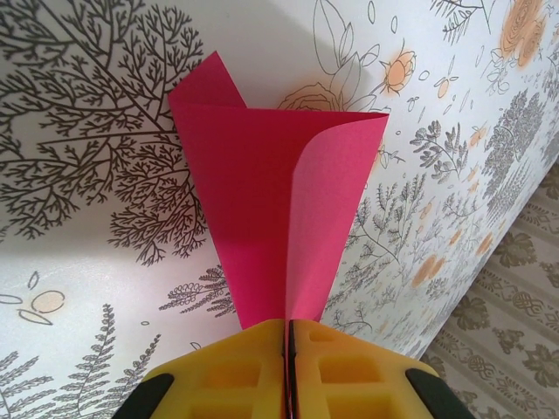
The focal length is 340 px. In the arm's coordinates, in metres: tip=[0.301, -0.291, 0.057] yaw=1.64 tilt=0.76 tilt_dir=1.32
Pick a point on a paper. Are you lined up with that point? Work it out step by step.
Paper: at (280, 175)
Where the gripper would land, going straight down: (251, 298)
Error right in the image ≈ 0.012 m
Error up in the image ≈ 0.040 m
Image right, in the arm's axes = (cos(yaw), sin(yaw)) = (cos(1.64), sin(1.64)) = (-0.069, 0.998)
Image up, in the arm's axes = (-sin(yaw), cos(yaw)) = (-0.998, -0.069)
Move = error right · image right + error up · image up = 0.012 · (-0.069, 0.998) + 0.040 · (-0.998, -0.069) = (-0.041, 0.009) m
New position = tip + move = (0.301, -0.291) + (-0.041, 0.009) = (0.260, -0.282) m
Length of the move = √((-0.041)² + 0.009²) = 0.042 m
Lined up (within 0.02 m)? 0.042 ≥ 0.02, so no
